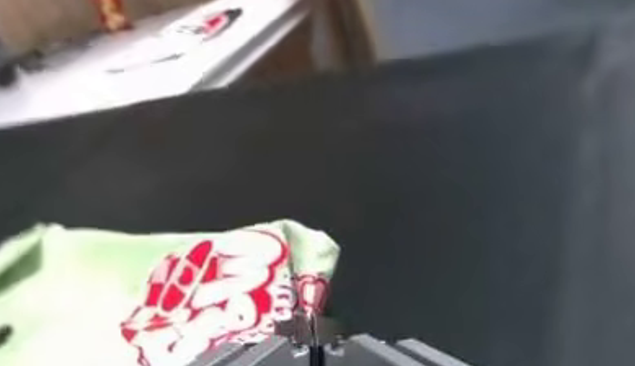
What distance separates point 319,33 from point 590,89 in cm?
84.9

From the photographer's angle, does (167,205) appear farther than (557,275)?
Yes

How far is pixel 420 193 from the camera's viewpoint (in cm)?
31.6

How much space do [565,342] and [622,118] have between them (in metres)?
0.163

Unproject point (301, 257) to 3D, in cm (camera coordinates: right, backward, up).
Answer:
(-0.9, -27.5, -3.8)

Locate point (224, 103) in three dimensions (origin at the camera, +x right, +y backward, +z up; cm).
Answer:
(-9.9, -56.4, 8.3)

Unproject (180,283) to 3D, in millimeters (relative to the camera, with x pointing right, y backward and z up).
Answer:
(-70, -267, -51)

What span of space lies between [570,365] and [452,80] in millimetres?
268

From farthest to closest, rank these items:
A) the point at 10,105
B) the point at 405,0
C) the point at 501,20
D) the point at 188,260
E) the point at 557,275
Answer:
the point at 405,0, the point at 501,20, the point at 10,105, the point at 188,260, the point at 557,275

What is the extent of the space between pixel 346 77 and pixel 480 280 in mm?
300

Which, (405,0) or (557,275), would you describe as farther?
(405,0)

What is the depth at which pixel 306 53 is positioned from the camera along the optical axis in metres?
1.156

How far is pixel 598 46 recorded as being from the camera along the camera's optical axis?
1.281 feet

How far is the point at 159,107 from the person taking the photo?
633mm

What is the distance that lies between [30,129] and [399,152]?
0.627 metres

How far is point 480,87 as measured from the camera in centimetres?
39.9

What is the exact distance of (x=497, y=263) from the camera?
0.821ft

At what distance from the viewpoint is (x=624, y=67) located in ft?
1.168

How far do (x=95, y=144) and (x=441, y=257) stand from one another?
0.469 meters

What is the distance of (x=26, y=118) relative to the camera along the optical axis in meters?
0.869

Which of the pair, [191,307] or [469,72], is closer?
[191,307]

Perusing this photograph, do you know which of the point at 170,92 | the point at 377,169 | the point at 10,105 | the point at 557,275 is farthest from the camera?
the point at 10,105

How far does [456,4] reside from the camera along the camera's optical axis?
10.779 ft
